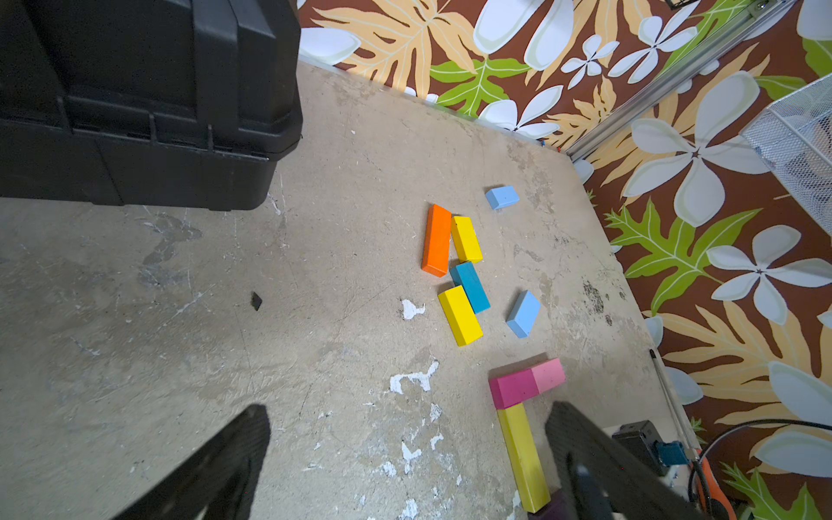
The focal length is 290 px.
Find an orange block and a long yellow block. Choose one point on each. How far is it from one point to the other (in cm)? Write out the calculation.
Orange block: at (437, 233), depth ≈ 36.5 cm
Long yellow block: at (466, 242), depth ≈ 38.5 cm
Gap in the image plane ≈ 4.1 cm
Depth gap = 38.5 - 36.5 = 2.0 cm
Straight-line distance = √(gap in the image plane² + depth gap²) = √(4.1² + 2.0²) = 4.6 cm
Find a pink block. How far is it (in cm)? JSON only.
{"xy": [512, 388], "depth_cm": 32.9}
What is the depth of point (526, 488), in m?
0.294
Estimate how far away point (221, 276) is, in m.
0.240
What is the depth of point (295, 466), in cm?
21.7
